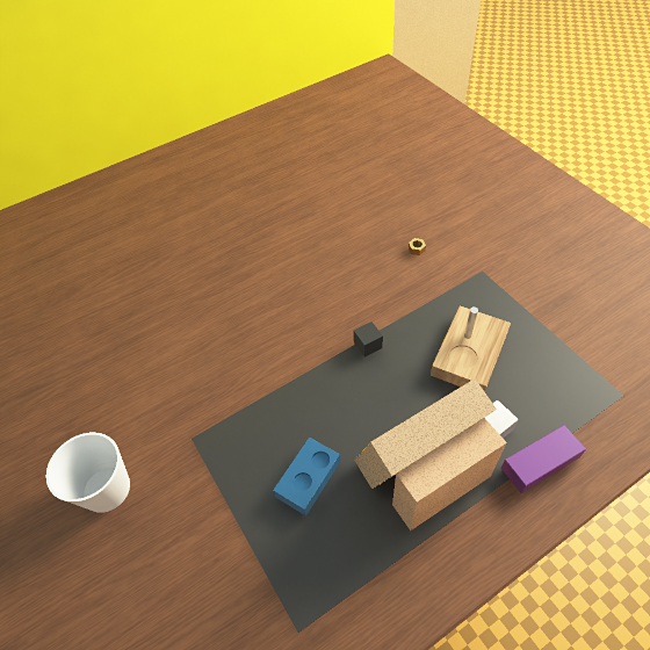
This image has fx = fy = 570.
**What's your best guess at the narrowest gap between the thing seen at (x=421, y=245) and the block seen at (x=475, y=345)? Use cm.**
About 14.0 centimeters

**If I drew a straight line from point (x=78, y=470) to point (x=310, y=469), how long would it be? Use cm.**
About 30.1 centimeters

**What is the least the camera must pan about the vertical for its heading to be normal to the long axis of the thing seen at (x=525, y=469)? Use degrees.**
About 28 deg

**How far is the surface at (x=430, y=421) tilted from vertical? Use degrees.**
About 73 deg

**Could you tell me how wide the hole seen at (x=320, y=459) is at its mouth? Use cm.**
About 2.4 centimeters

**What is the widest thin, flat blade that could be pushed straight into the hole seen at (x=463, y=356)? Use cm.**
About 4.0 centimeters

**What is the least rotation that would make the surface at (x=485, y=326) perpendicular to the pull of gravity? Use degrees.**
About 0 deg

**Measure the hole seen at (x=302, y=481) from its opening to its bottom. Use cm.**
About 0.5 centimeters

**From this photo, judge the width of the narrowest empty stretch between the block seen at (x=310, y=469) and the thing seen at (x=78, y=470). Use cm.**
About 18.7 centimeters

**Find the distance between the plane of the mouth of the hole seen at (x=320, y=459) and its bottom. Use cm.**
About 0.6 centimeters

